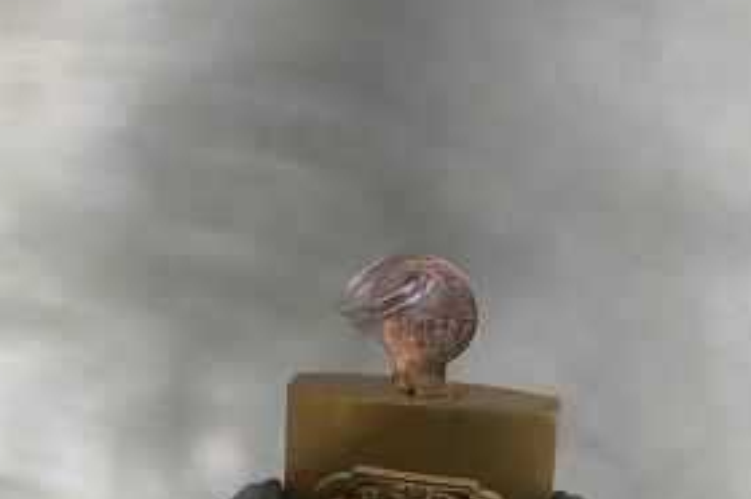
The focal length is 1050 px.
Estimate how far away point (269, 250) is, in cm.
18.2
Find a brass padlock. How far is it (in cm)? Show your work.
Pixel: (419, 476)
Edge pixels: (288, 424), (555, 446)
Size in the image = sqrt((555 - 288)**2 + (446 - 424)**2) = 268 px
True size ~ 3.5 cm
Distance = focal length * true size / size in the image = 1050 * 3.5 / 268 = 13.7 cm
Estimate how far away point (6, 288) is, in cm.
17.1
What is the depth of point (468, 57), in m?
0.18
